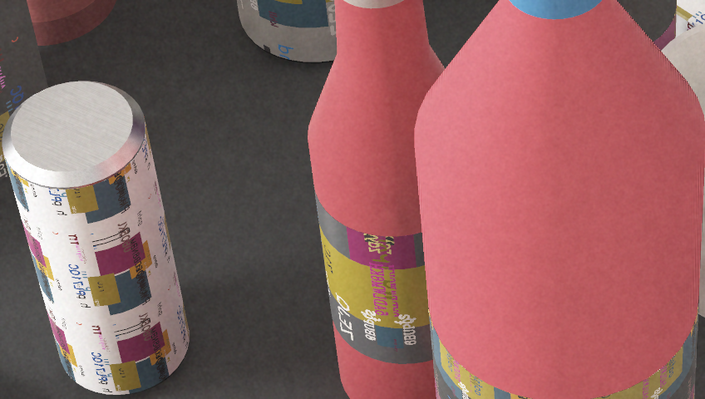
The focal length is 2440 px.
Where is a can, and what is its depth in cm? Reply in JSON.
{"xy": [98, 235], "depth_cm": 90.0}
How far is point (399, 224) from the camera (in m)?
0.866
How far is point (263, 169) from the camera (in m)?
1.052
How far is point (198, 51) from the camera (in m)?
1.102
